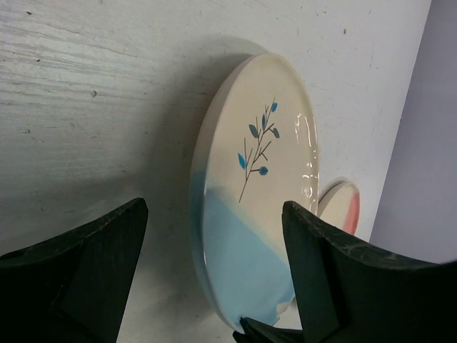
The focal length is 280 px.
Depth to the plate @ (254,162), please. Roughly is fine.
9 inches
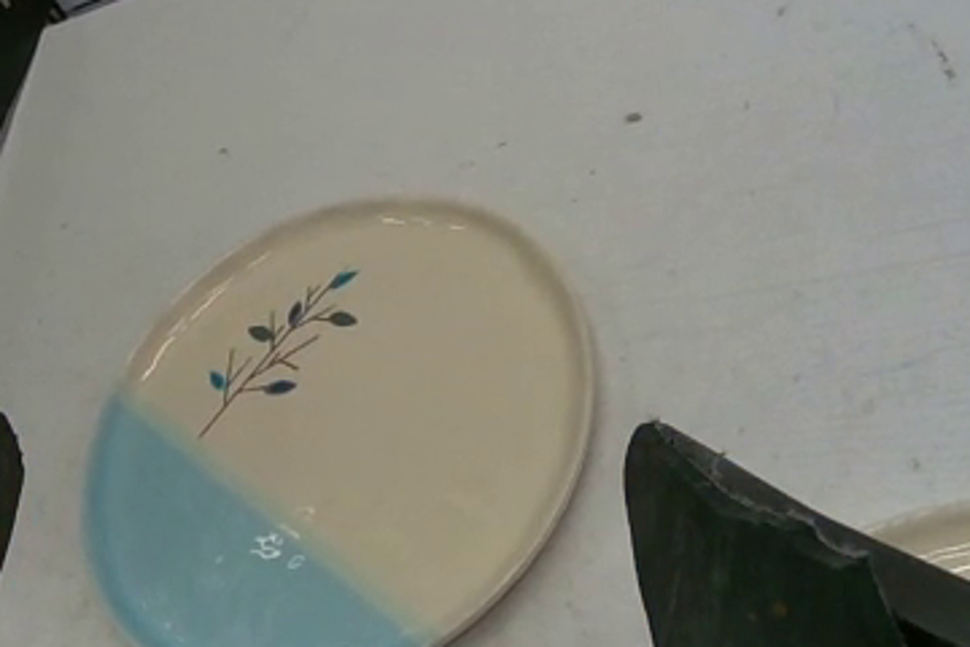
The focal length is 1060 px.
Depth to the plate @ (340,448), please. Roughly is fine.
15 inches
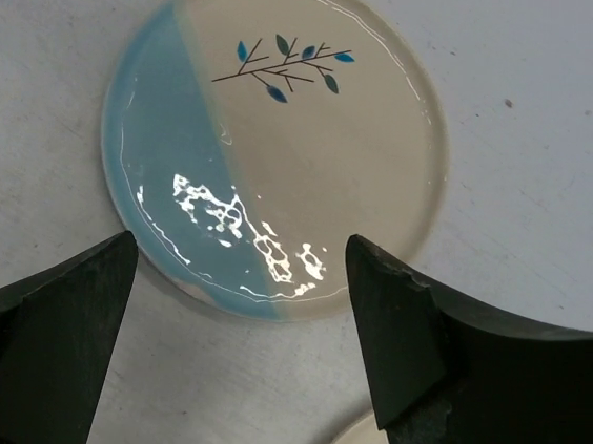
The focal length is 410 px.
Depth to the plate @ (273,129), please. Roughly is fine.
10 inches
